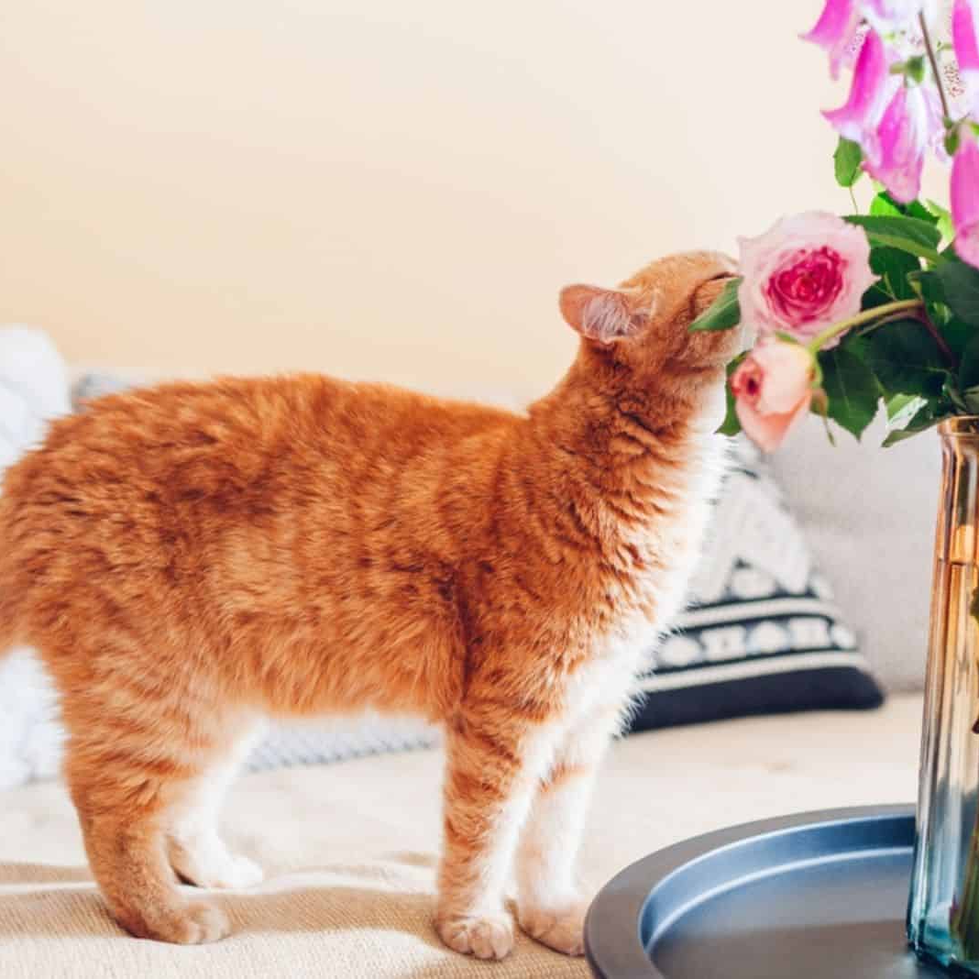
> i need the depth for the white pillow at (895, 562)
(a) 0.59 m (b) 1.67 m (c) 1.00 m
(b)
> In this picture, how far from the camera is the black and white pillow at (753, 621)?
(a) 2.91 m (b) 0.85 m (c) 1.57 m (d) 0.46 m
(c)
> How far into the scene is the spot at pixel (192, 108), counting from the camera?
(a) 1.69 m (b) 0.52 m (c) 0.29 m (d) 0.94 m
(a)
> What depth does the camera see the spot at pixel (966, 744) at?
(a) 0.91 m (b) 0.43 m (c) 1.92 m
(a)
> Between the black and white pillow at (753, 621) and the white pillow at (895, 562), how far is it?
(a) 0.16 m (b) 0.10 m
(a)
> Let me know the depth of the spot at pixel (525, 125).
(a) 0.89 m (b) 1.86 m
(b)
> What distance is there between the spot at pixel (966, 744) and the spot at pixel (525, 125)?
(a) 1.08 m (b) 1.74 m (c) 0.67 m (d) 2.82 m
(a)
